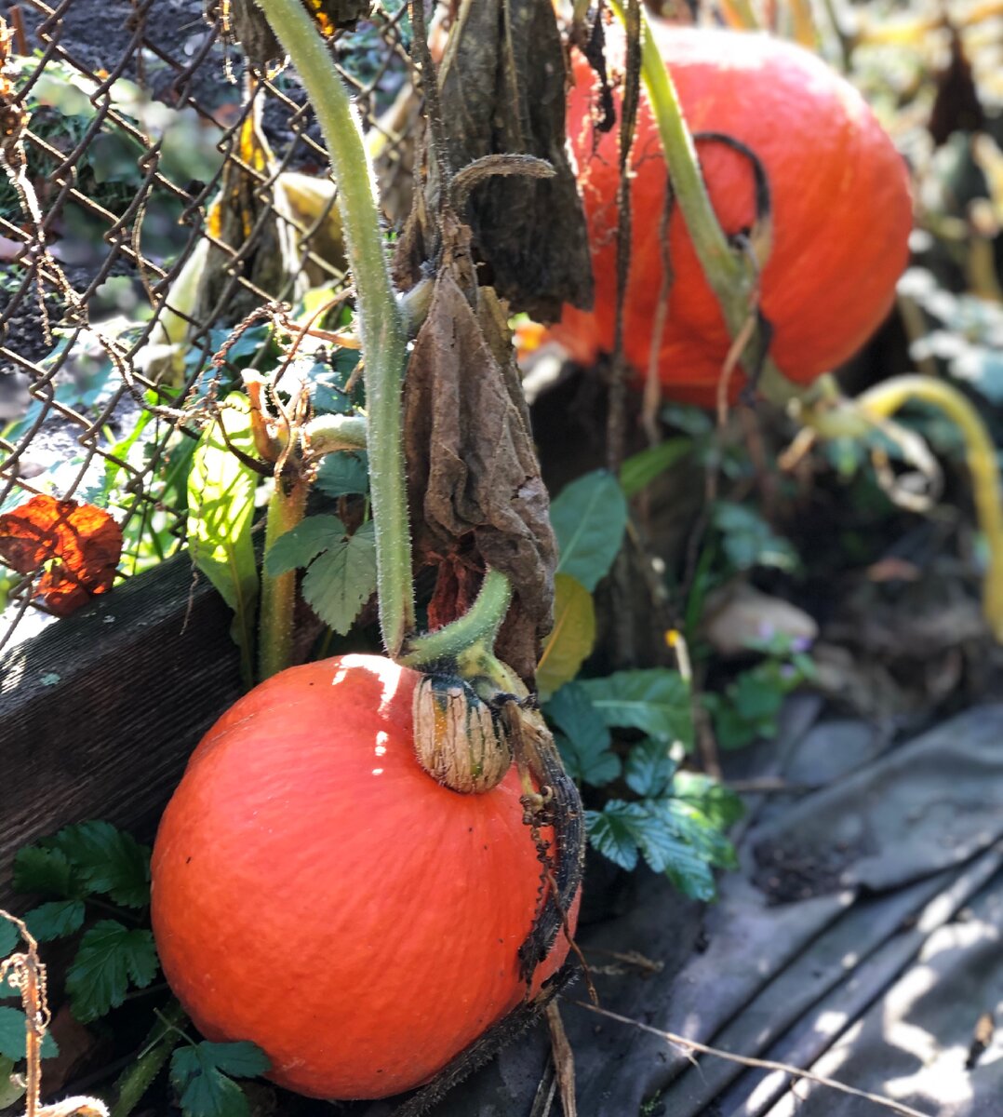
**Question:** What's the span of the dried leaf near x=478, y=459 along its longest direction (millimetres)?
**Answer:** 202mm

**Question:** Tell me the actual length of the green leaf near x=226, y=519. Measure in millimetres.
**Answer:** 149mm

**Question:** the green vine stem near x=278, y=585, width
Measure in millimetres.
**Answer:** 17mm

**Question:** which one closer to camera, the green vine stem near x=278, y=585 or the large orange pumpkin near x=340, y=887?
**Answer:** the large orange pumpkin

